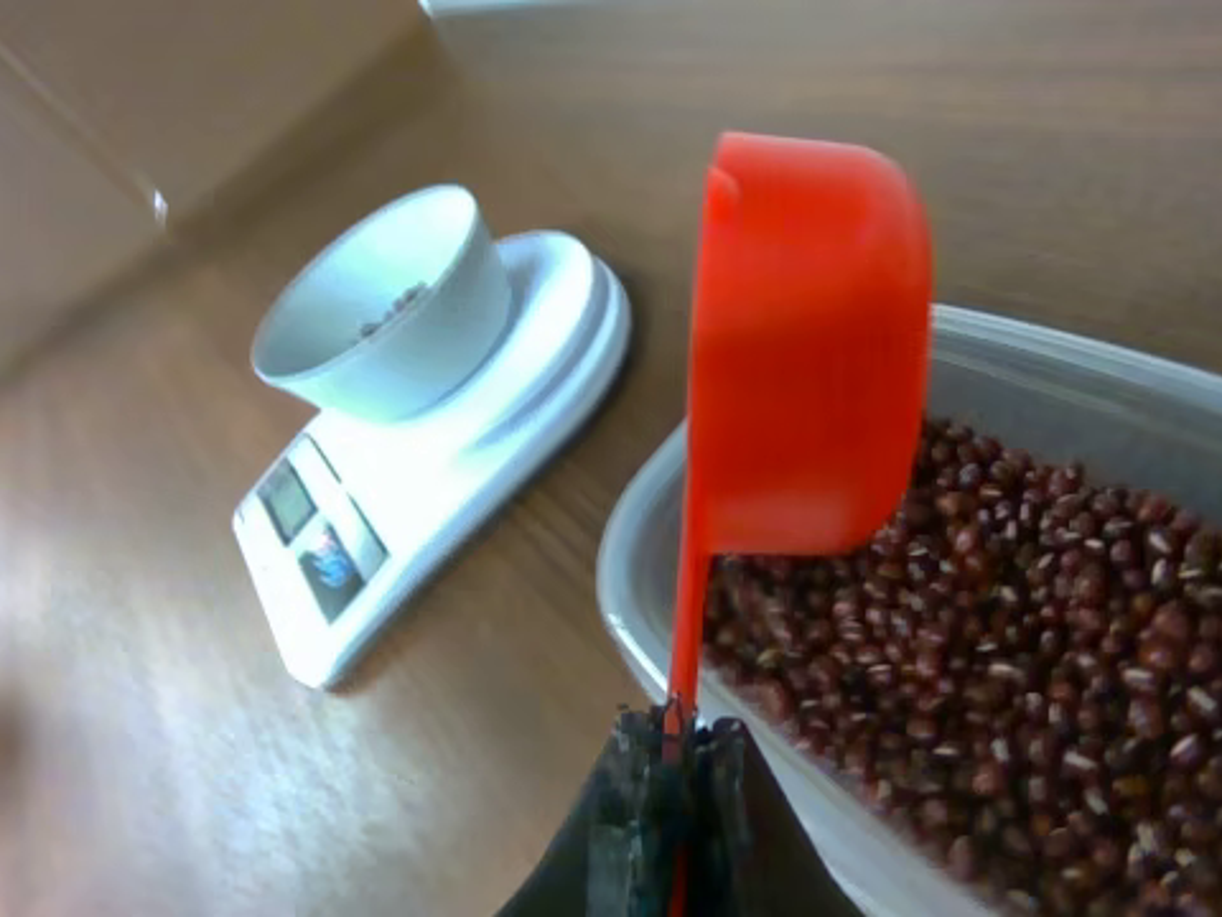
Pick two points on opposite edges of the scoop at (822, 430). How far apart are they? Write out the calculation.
Physical size ≈ 2.8 cm
Opposite edges: (688, 422), (917, 436)
Size in pixels = √((917 - 688)² + (436 - 422)²) = 229 px
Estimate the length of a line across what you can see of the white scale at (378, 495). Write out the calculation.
Physical size ≈ 22.0 cm
Opposite edges: (265, 613), (599, 261)
Size in pixels = √((599 - 265)² + (613 - 261)²) = 485 px
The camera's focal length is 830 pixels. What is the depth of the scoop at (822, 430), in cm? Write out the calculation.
Depth = focal length · physical size / size in pixels = 830 · 2.8 / 229 = 10.1 cm
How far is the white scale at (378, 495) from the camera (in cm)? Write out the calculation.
Depth = focal length · physical size / size in pixels = 830 · 22.0 / 485 = 37.6 cm
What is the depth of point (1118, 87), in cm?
35.7
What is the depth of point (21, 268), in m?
0.926
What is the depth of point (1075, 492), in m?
0.197
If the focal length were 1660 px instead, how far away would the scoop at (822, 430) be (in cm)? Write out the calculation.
Depth = focal length · physical size / size in pixels = 1660 · 2.8 / 229 = 20.3 cm
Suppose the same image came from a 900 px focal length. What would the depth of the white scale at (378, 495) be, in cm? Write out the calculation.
Depth = focal length · physical size / size in pixels = 900 · 22.0 / 485 = 40.8 cm
